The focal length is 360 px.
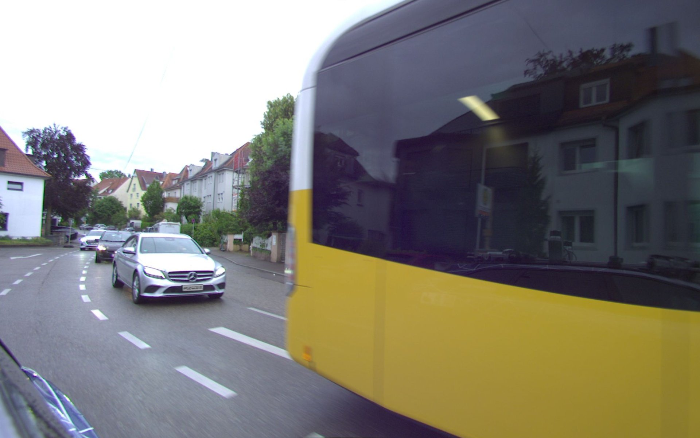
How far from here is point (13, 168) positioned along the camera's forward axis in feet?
111

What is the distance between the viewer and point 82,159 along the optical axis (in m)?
42.2

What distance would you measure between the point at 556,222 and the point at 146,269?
24.5 ft

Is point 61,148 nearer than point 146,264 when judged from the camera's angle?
No

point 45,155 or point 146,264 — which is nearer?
point 146,264

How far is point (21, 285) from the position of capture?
8992 mm

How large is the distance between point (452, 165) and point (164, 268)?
670cm

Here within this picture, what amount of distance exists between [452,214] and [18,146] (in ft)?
154

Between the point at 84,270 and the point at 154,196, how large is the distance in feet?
233

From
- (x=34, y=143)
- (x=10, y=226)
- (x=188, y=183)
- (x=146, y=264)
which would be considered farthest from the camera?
(x=188, y=183)

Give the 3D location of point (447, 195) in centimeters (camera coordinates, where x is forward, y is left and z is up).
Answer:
(243, -69, 15)

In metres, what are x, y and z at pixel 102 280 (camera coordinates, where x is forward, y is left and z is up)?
(10.06, 6.68, -1.69)

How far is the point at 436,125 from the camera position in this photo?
13.7 feet

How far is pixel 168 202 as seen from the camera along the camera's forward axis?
76.2 metres

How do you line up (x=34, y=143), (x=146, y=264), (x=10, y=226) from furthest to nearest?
1. (x=34, y=143)
2. (x=10, y=226)
3. (x=146, y=264)

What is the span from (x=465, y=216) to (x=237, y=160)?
48.2 metres

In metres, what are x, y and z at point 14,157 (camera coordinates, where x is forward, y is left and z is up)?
(34.77, 31.57, 5.58)

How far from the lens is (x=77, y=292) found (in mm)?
8115

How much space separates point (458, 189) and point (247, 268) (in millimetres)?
14998

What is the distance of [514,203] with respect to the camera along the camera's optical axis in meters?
2.16

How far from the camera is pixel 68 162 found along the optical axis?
40.7m

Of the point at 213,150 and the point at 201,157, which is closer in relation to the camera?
the point at 213,150

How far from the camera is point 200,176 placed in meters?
61.1
